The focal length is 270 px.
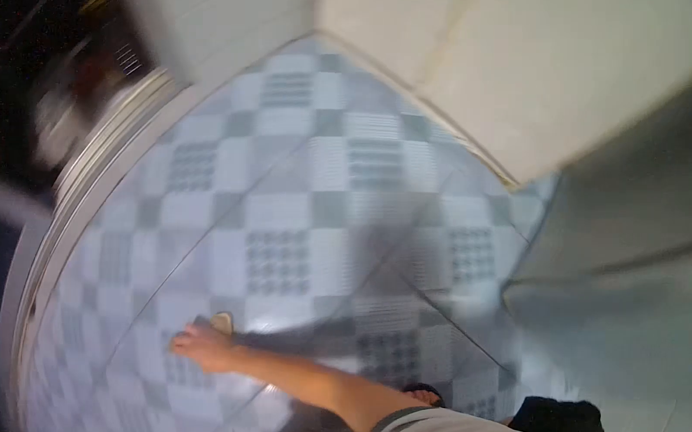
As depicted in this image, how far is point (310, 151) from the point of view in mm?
592

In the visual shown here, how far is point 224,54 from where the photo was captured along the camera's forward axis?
0.57 m

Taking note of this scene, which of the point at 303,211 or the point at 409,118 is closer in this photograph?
the point at 303,211

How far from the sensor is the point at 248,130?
0.59 m

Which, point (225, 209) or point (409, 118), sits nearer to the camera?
point (225, 209)

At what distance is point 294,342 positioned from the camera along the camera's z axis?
1.541ft

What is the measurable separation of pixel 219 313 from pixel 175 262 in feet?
0.50

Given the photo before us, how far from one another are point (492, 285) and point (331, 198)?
0.44 meters

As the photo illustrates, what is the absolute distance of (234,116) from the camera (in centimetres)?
59.6

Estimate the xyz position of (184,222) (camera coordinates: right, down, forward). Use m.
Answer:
(-0.358, 0.012, 0.513)

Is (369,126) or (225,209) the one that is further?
(369,126)

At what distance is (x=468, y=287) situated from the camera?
1.823ft

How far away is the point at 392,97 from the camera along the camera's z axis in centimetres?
64.3

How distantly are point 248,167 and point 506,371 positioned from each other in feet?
2.61

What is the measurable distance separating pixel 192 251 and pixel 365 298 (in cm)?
38.2

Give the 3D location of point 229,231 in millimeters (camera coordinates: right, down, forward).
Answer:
(-247, 31, 529)

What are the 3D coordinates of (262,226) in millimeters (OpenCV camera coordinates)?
(-174, 20, 537)

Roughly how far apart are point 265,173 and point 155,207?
280mm

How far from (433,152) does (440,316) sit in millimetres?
382

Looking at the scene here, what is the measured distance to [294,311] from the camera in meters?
0.49

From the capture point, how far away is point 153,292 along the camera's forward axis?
46.1 cm
